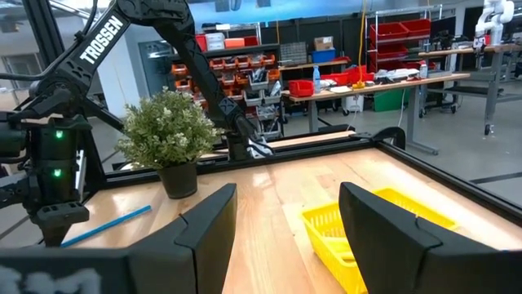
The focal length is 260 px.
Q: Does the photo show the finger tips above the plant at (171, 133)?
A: No.
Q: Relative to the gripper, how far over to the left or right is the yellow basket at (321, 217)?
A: Best guess: 70 mm to the right.
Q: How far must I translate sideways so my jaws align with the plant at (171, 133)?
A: That's 182 mm to the left.
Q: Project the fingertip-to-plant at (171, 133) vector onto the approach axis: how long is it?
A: It's 374 mm.
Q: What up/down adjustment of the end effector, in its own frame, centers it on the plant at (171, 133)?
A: Move 92 mm down.
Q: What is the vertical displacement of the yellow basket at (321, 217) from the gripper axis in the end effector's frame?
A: The yellow basket at (321, 217) is 160 mm down.
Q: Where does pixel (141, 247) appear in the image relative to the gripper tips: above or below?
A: In the image, pixel (141, 247) is below the gripper tips.
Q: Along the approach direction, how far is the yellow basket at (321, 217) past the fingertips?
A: 208 mm or so.
